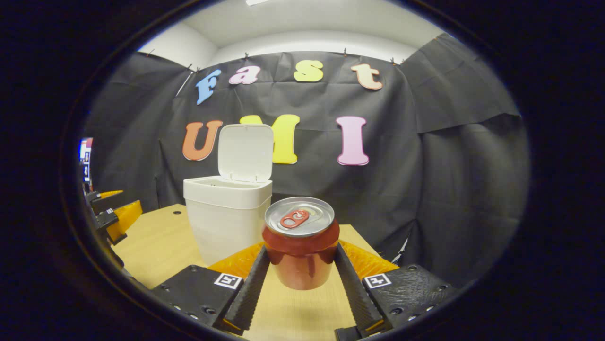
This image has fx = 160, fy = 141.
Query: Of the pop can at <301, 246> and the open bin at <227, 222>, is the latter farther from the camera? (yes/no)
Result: yes
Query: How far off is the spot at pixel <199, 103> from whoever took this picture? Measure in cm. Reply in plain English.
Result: I'd estimate 80.2 centimetres.
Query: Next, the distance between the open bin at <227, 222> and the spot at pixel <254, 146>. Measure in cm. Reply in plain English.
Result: Approximately 27.5 centimetres.
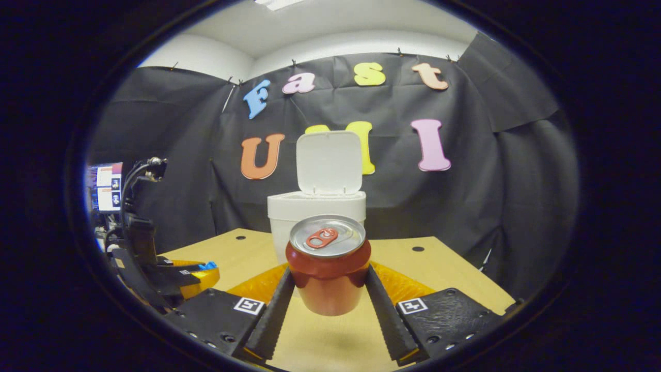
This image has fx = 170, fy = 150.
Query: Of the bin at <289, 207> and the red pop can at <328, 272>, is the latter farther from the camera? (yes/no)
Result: no
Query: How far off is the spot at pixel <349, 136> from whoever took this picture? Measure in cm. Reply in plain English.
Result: I'd estimate 44.5 centimetres.
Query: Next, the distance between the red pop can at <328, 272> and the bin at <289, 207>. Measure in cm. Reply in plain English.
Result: Approximately 22.1 centimetres.
